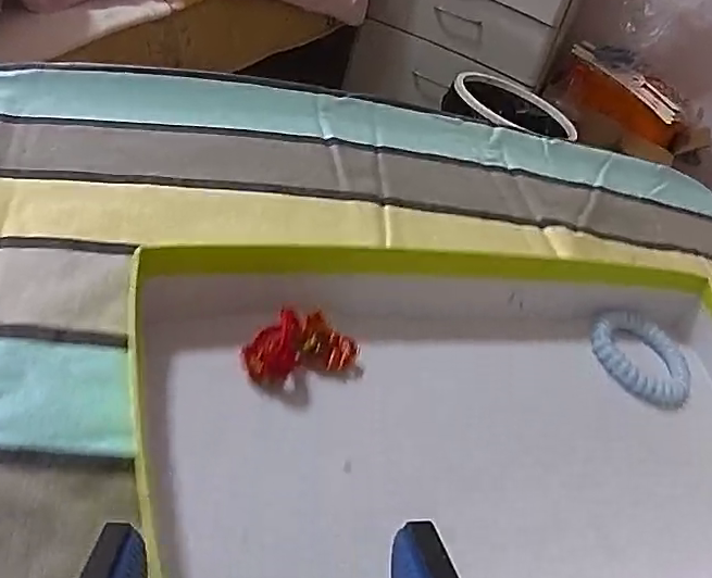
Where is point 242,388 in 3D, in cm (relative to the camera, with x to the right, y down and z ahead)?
(-3.8, 3.3, 22.0)

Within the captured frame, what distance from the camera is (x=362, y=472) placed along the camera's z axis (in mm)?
208

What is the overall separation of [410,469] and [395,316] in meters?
0.070

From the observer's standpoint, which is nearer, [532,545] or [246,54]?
[532,545]

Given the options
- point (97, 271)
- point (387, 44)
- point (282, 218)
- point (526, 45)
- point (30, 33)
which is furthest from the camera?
point (387, 44)

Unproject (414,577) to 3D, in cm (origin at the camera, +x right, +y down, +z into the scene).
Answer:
(1.0, 4.4, 9.7)

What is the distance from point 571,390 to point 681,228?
227mm

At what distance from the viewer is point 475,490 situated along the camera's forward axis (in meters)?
0.215

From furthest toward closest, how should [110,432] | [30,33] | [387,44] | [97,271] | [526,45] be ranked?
[387,44]
[526,45]
[30,33]
[97,271]
[110,432]

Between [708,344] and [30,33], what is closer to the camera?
[708,344]

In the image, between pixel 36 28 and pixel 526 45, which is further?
pixel 526 45

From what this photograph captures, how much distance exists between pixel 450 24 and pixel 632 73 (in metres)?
0.512

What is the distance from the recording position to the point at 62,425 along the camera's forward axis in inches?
7.42

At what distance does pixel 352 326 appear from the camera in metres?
0.254

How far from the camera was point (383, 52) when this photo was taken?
1.349 meters

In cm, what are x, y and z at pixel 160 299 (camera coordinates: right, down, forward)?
(-6.8, 0.3, 22.5)

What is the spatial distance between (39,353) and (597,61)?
4.919ft

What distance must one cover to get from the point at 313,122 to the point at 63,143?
14.1 cm

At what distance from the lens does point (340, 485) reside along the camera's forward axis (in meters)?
0.201

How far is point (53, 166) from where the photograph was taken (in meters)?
0.288

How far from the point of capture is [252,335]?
0.236 m

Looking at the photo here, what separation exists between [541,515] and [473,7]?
1202 mm

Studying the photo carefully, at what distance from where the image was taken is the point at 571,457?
23.8 cm
